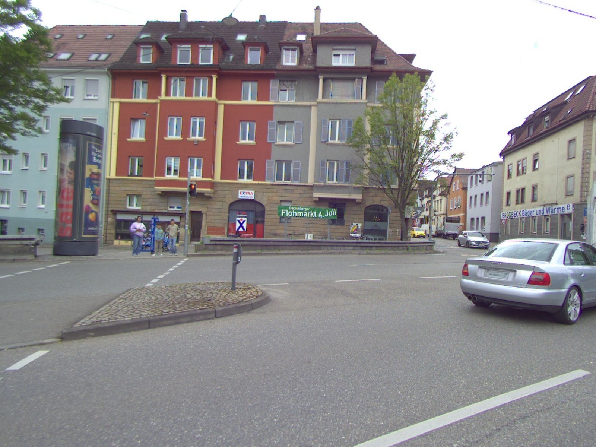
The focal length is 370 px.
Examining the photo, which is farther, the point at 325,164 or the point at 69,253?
the point at 325,164

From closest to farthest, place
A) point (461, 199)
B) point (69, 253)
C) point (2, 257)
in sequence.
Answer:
point (2, 257), point (69, 253), point (461, 199)

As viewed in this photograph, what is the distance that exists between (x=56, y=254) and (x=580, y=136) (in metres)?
38.1

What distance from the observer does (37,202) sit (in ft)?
109

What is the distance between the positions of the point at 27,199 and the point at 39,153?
160 inches

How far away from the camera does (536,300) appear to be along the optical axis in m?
5.59

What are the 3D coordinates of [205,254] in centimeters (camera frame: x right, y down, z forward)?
(-380, 123, 1516)

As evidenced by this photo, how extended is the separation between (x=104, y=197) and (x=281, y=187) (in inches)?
617

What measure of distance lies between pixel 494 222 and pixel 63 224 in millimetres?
49471

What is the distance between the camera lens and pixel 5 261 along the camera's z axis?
11156mm

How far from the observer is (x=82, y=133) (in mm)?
13696

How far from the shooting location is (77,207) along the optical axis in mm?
13635

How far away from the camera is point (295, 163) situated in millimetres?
31012

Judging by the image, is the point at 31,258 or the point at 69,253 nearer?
the point at 31,258

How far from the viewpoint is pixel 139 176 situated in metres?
32.3

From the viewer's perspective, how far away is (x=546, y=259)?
5.98m

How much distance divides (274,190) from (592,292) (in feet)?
84.8

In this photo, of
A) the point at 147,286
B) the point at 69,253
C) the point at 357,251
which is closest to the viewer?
the point at 147,286

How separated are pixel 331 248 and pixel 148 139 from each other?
70.3 feet

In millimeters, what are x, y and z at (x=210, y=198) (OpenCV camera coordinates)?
(-7501, -2058, 31683)

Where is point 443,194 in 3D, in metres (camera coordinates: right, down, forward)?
(28.46, -5.48, 71.27)

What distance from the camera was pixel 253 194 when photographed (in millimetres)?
31305

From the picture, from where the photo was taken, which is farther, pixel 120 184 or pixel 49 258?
pixel 120 184
